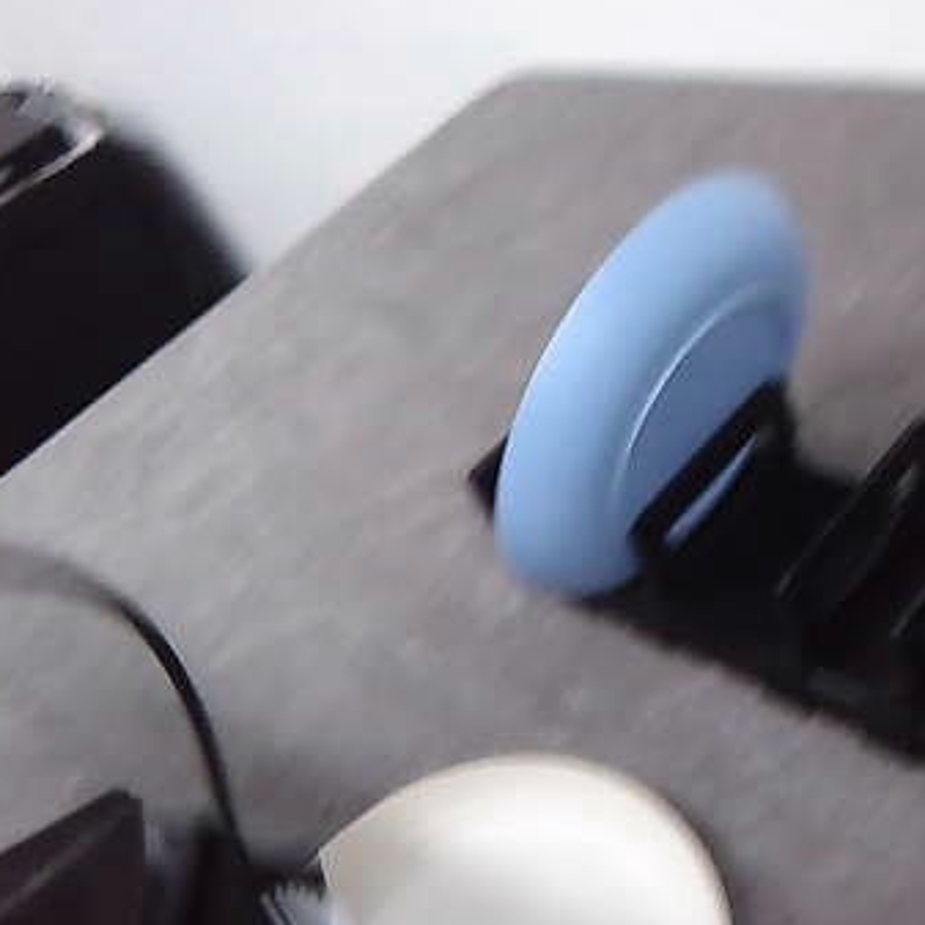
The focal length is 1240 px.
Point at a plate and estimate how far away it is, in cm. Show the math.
Pixel: (687, 322)
Edges: (510, 561), (784, 200)
Size in the image = sqrt((784 - 510)^2 + (561 - 200)^2) = 453 px
Physical size: about 18.3 cm
Distance from the camera = focal length * physical size / size in the image = 1240 * 18.3 / 453 = 50.1 cm
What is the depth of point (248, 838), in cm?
57.8
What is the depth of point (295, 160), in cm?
152.6
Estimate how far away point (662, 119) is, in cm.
94.7
